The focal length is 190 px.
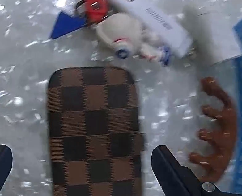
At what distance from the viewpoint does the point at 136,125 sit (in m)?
0.138

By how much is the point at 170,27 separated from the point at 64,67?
0.314 feet

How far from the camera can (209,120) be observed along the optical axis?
16.6cm

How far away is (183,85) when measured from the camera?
163mm

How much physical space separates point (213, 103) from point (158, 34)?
0.085 m

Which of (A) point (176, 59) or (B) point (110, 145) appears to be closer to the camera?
(B) point (110, 145)

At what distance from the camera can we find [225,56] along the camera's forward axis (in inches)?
5.84

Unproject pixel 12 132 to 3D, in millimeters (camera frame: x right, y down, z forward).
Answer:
(-78, 26, 120)

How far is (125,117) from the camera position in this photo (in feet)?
0.444

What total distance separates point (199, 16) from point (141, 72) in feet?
0.254

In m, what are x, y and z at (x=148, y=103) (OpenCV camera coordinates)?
(0.022, 0.004, 0.151)

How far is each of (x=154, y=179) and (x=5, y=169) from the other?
11.2 centimetres

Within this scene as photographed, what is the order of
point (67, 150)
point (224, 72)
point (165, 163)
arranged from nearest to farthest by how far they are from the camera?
1. point (165, 163)
2. point (67, 150)
3. point (224, 72)

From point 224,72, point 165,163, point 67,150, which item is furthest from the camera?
point 224,72

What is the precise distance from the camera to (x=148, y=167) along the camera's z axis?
0.471 ft

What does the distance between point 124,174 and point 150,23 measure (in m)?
0.118

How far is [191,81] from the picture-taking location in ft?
0.545

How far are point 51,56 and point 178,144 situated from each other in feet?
0.412

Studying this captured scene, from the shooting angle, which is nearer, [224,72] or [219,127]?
[219,127]

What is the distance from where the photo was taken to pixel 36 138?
12.4 cm

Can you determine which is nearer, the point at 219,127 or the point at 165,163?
the point at 165,163

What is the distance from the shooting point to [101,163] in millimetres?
126

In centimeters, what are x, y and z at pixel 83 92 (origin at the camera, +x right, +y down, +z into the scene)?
(-2.6, -0.4, 12.9)
